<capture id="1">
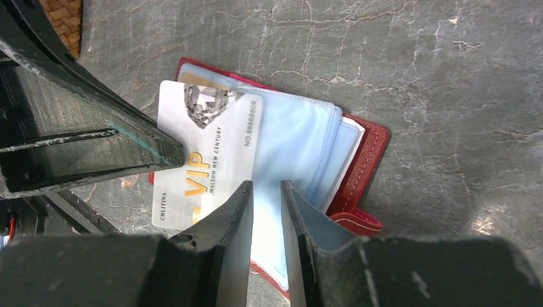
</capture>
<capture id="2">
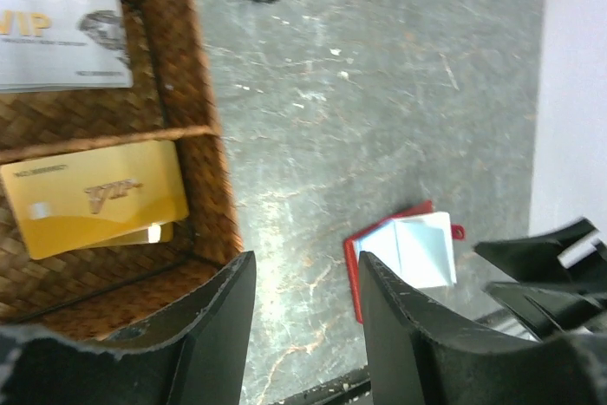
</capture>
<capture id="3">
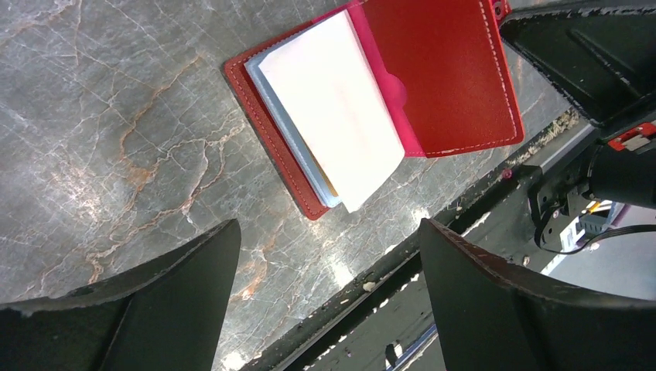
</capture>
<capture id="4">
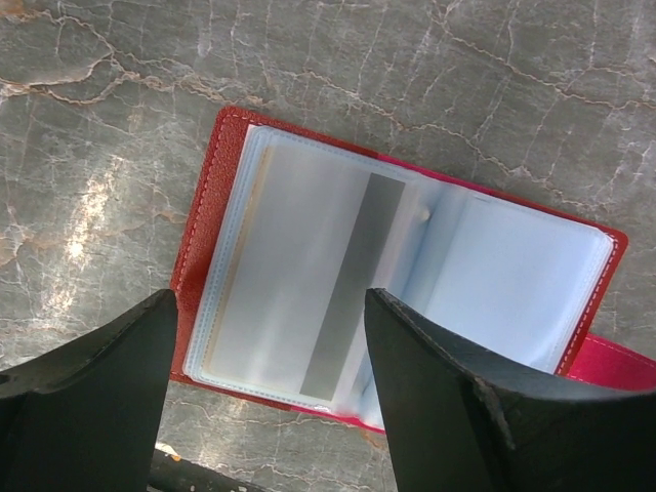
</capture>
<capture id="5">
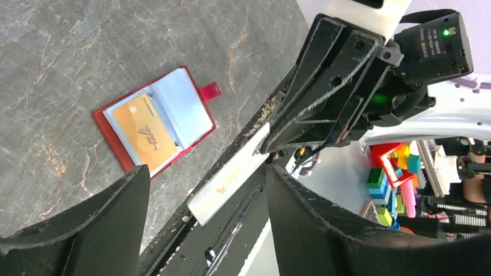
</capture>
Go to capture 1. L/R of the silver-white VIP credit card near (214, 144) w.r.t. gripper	left
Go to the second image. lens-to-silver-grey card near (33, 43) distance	0.20 meters
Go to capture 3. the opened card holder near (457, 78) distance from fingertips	0.11 meters
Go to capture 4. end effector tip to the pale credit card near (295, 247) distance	0.02 meters
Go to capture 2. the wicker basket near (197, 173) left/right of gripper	left
